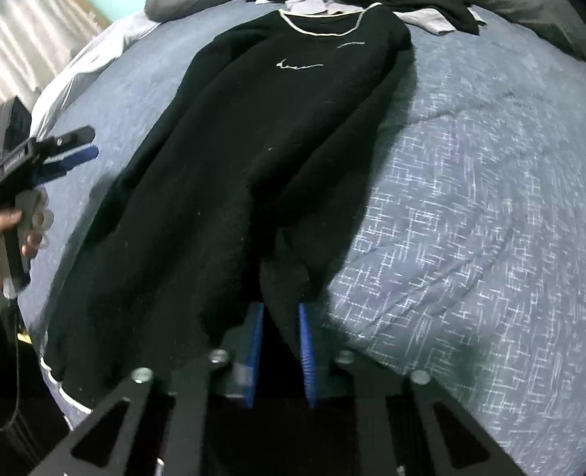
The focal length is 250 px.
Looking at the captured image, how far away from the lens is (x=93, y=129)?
16.8 cm

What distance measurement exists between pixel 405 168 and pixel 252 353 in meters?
0.175

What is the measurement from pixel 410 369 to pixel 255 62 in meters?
0.362

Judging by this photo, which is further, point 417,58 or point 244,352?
point 417,58

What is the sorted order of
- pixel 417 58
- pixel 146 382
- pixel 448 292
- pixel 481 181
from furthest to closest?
pixel 417 58 > pixel 481 181 > pixel 448 292 > pixel 146 382

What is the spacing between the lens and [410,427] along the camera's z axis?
0.165 ft

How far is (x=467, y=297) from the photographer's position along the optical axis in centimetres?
13.7

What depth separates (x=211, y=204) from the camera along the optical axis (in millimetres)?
193

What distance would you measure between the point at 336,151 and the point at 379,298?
11.2 centimetres

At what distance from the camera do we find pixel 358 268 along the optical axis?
0.161 meters

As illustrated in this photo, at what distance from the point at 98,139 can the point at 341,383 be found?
53.9cm

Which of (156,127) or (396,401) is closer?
(396,401)

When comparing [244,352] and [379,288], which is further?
[379,288]

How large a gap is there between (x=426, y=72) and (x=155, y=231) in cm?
34.2

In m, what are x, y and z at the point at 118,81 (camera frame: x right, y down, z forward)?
(-0.499, -0.467, 0.484)

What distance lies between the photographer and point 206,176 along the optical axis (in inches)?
7.99

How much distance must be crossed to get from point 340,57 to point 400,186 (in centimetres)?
19.7

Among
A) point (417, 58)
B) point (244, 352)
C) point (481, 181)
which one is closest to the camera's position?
point (244, 352)

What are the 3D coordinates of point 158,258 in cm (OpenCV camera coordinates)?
(-10.6, 1.6, 17.6)

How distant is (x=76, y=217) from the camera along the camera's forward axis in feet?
0.913

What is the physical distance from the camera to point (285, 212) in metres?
0.182

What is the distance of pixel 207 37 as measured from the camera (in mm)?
422

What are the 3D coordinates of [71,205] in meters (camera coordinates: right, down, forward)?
(-0.374, -0.059, 0.294)
